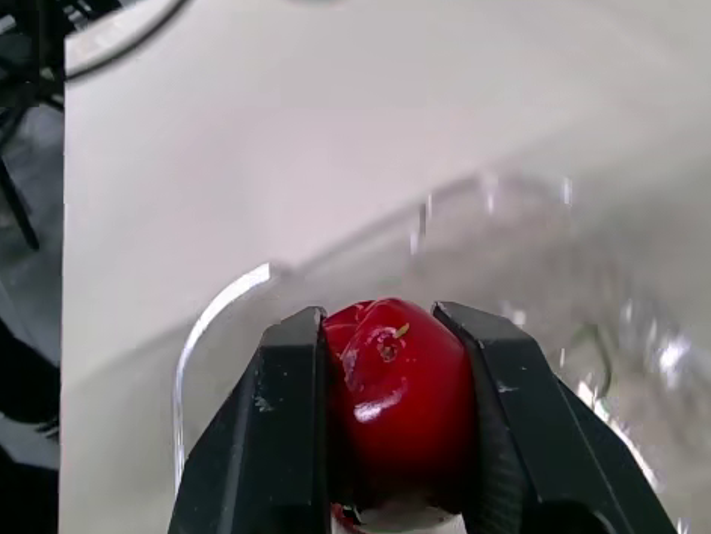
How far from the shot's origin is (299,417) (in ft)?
0.207

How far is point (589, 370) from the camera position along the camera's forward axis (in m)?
0.220

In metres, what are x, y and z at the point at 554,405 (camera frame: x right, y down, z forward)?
(0.022, 0.015, 0.067)

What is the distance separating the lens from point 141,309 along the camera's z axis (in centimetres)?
31.7

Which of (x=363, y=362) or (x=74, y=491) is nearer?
(x=363, y=362)

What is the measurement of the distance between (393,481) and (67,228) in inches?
14.84

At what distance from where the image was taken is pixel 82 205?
1.306ft

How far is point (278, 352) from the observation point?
0.074 meters

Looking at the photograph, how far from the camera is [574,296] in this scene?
23.9 centimetres

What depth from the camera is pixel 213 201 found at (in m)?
0.355

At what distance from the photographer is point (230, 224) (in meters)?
0.337

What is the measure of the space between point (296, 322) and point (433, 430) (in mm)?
27

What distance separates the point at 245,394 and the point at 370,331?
2.0 cm

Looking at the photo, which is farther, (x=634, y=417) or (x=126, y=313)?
(x=126, y=313)

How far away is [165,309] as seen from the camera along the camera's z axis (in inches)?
12.21

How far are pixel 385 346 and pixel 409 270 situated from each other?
19.6cm

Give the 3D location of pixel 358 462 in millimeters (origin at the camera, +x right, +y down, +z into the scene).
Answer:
(0, 24, 72)

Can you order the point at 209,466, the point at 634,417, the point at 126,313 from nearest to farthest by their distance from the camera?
1. the point at 209,466
2. the point at 634,417
3. the point at 126,313

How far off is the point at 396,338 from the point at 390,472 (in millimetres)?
17

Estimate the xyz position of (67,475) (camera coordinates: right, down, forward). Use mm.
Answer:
(-133, 96, 263)

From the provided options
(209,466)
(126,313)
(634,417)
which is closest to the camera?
(209,466)

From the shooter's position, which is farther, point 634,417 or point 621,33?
point 621,33
